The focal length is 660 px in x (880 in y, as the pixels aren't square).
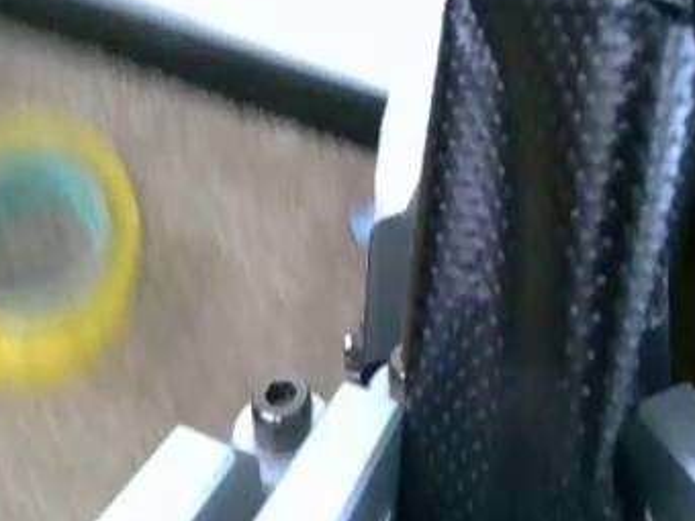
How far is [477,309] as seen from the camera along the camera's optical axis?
8.0 centimetres

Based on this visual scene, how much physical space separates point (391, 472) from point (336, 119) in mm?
463

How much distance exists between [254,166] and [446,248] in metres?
0.45

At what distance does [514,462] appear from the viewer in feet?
0.26

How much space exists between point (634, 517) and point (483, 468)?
0.02 m

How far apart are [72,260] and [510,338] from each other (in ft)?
1.39

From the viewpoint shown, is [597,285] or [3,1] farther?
[3,1]

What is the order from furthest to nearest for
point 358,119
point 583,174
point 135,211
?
point 358,119 → point 135,211 → point 583,174

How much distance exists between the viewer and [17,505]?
15.46 inches

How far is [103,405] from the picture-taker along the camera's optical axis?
42.7 cm

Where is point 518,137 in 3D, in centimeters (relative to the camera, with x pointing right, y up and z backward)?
(2.0, 1.1, -7.5)

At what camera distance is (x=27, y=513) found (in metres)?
0.39

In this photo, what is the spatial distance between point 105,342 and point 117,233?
0.174 feet

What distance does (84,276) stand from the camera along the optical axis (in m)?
0.41

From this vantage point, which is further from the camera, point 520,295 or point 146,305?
point 146,305

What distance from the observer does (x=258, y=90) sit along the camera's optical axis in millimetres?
522

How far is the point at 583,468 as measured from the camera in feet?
0.26

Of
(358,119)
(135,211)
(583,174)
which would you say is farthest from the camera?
(358,119)

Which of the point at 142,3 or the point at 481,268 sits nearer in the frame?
the point at 481,268

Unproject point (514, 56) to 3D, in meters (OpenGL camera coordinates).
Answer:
(0.019, 0.018, -0.074)

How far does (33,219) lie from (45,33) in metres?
0.12

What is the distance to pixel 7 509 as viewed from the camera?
0.39 metres

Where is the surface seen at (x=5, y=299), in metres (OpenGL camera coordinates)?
(-0.192, -0.016, -0.392)
